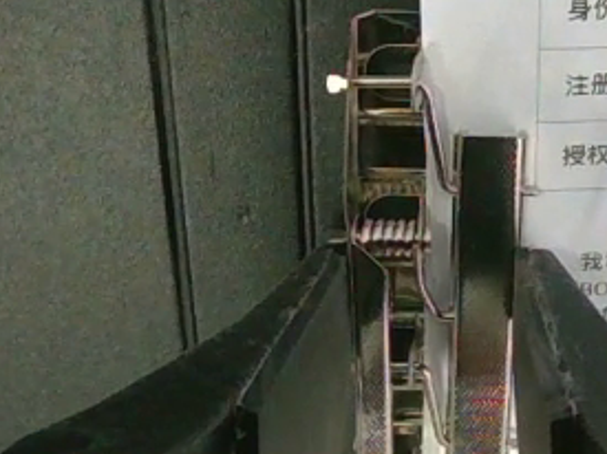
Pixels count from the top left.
<question>Between the surface at (239, 12) and the surface at (104, 300), how far is it? (Unit: inches) Number only.</question>
<answer>2.1</answer>
<question>how far away is the surface at (292, 351) from the camera in this shot
(Unit: inches) Number only.</question>
<answer>4.0</answer>
<question>What's the camera's distance to the surface at (239, 12)? (Unit: inches) Number only.</question>
<answer>5.4</answer>
